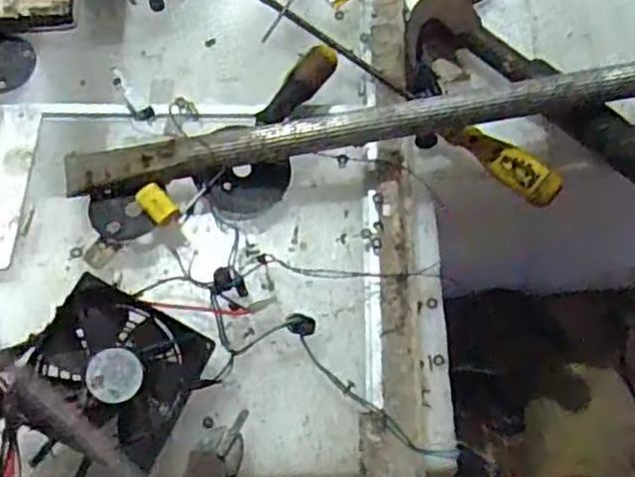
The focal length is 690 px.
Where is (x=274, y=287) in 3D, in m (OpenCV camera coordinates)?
(-0.029, 0.034, 0.485)

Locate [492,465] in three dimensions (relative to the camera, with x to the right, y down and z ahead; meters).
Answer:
(0.179, 0.233, 0.700)

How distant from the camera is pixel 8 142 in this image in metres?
0.535

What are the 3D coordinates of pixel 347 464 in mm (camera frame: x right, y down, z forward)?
(19, 143, 435)

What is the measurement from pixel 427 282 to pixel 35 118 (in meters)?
0.327

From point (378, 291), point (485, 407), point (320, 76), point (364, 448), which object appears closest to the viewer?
point (364, 448)

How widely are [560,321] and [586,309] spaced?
0.030 m

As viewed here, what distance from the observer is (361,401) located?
0.451m

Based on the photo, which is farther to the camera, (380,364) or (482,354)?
(482,354)

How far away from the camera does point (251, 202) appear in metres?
0.511

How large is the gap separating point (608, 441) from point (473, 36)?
40.1 centimetres

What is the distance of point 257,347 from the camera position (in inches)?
18.52

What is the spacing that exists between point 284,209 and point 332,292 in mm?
73

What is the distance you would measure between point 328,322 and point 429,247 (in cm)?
10.2

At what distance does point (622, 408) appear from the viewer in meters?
0.673

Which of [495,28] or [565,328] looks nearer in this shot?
[495,28]

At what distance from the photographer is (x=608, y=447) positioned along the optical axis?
0.650 metres

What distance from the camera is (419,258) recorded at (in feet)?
1.688

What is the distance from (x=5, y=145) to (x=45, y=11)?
0.119 meters

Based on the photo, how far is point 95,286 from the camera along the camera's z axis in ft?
1.398

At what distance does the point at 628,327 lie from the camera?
73.0 cm

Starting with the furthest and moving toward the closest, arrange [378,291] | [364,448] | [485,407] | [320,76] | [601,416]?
[485,407] → [601,416] → [320,76] → [378,291] → [364,448]
